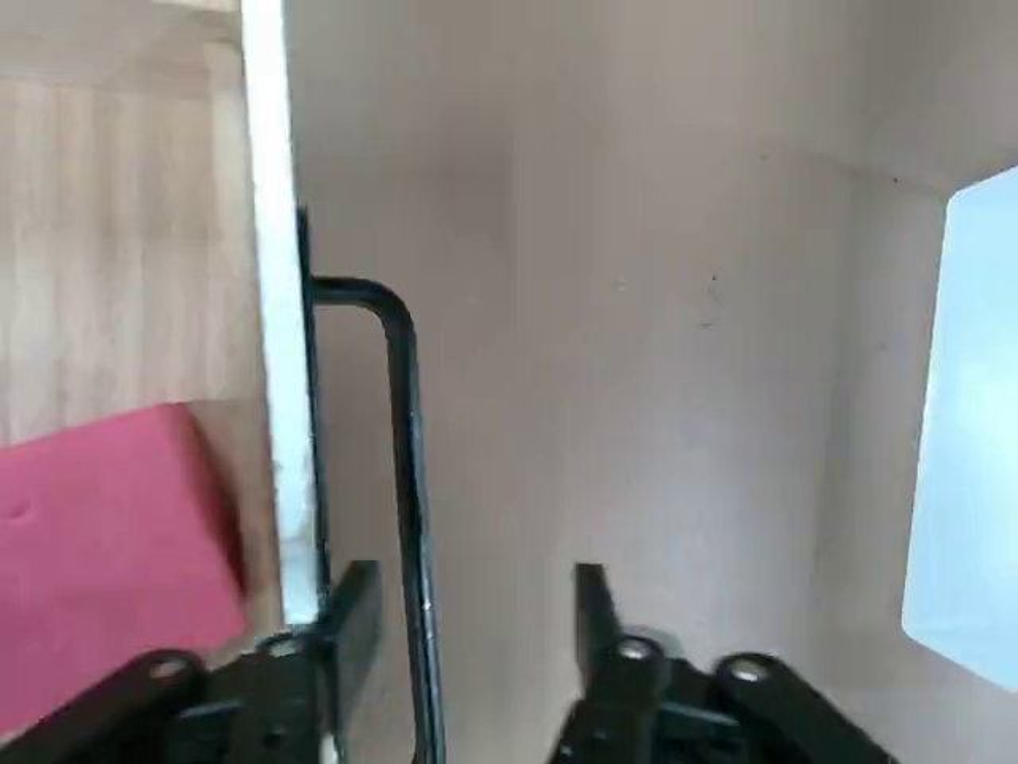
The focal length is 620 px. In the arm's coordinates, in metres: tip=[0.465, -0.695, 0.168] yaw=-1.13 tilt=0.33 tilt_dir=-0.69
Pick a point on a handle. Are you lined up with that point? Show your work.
Handle: at (409, 476)
Spot straight below the gripper: (403, 494)
Error right in the picture ≈ -0.011 m
Error up in the picture ≈ 0.023 m
Picture right, in the arm's axes = (cos(yaw), sin(yaw)) = (cos(-1.13), sin(-1.13)) = (0.427, -0.904)
Picture up, in the arm's axes = (-sin(yaw), cos(yaw)) = (0.904, 0.427)
Move = error right · picture right + error up · picture up = -0.011 · (0.427, -0.904) + 0.023 · (0.904, 0.427) = (0.016, 0.020) m
Goal = tip + move = (0.465, -0.695) + (0.016, 0.020) = (0.481, -0.675) m
Distance to move = √(0.016² + 0.020²) = 0.026 m
Lined up (within 0.02 m)? 0.026 ≥ 0.02, so no
